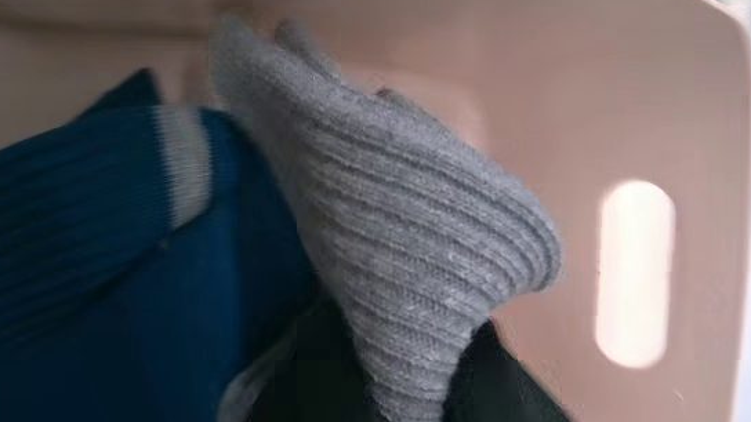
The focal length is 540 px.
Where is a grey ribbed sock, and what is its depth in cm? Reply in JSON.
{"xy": [421, 235], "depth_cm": 6.4}
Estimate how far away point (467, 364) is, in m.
0.06
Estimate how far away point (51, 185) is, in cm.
9.9
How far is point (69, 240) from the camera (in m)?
0.10
